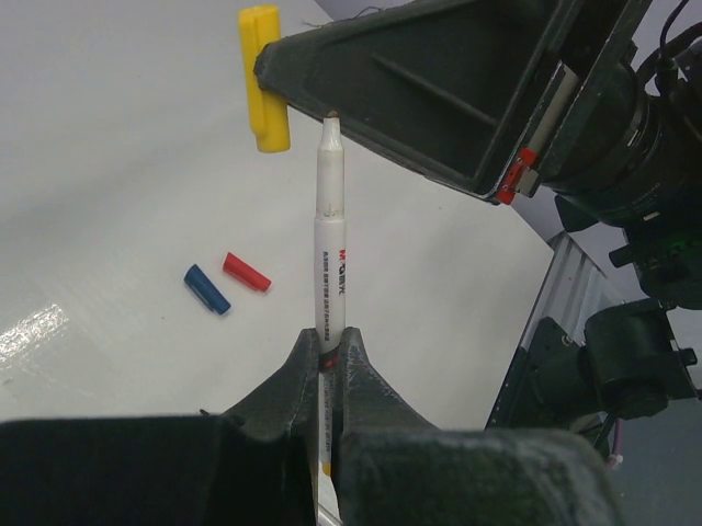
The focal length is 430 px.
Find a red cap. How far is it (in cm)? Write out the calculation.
Location: (235, 267)
Edges: (225, 260), (268, 289)
Size in pixels = √((268 - 225)² + (289 - 260)²) = 52 px
True size ≈ 4.0 cm
Distance from the camera = focal length × true size / size in pixels = 430 × 4.0 / 52 = 33.1 cm
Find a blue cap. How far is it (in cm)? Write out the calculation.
Location: (195, 279)
Edges: (188, 270), (225, 312)
Size in pixels = √((225 - 188)² + (312 - 270)²) = 56 px
True size ≈ 4.1 cm
Distance from the camera = focal length × true size / size in pixels = 430 × 4.1 / 56 = 31.5 cm
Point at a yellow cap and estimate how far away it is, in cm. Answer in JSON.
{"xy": [259, 22], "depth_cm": 12.0}
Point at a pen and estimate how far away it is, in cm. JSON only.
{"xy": [330, 224], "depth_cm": 13.0}
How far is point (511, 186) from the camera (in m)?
0.146
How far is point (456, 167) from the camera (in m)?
0.147
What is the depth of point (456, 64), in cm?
13.8
